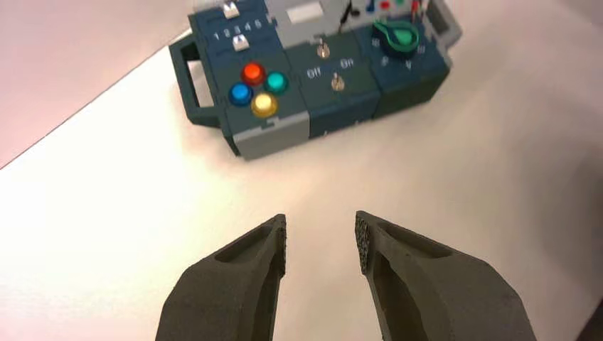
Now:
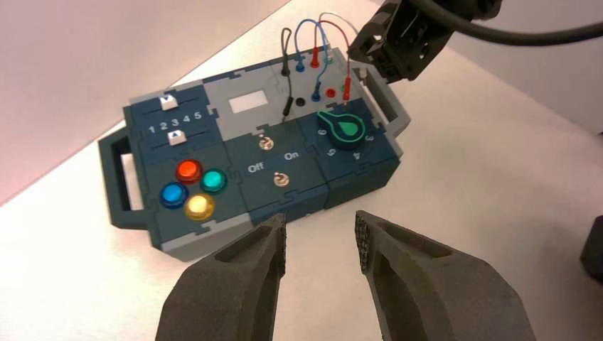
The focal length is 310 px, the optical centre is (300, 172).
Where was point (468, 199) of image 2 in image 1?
[508, 118]
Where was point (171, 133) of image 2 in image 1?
[235, 38]
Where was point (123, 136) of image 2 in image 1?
[191, 42]
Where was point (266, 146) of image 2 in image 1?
[323, 54]
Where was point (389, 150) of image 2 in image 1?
[440, 61]
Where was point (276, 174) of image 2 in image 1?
[332, 79]
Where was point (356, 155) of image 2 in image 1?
[408, 65]
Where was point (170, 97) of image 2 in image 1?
[232, 5]
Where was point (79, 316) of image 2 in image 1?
[158, 201]
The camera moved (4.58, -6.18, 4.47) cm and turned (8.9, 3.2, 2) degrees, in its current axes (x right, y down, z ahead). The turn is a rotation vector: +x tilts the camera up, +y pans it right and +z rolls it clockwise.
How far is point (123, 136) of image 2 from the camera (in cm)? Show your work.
In image 1: (191, 42)
Lens distortion: small
With the camera's turn undone = (191, 42) rotated by (-8.9, -3.2, -2) degrees = (174, 97)
Parallax in x = 174 - 123 = 51 px
Pixels from centre = 174 - 300 = -126 px
Depth = (focal length * move right - pixels from centre * move ahead) / parallax = (310 * 4.58 - (-126) * 4.47) / 51 = (1419.8 - (-563.22)) / 51 = 1983.02 / 51 = 38.9 cm
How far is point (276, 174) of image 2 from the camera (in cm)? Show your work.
In image 1: (332, 79)
Lens distortion: small
With the camera's turn undone = (332, 79) rotated by (-8.9, -3.2, -2) degrees = (311, 129)
Parallax in y = 129 - 174 = -45 px
Pixels from centre = 129 - 172 = -43 px
Depth = (focal length * move down - pixels from centre * move ahead) / parallax = (310 * (-6.18) - (-43) * 4.47) / (-45) = (-1915.8 - (-192.21)) / (-45) = -1723.59 / (-45) = 38.3 cm
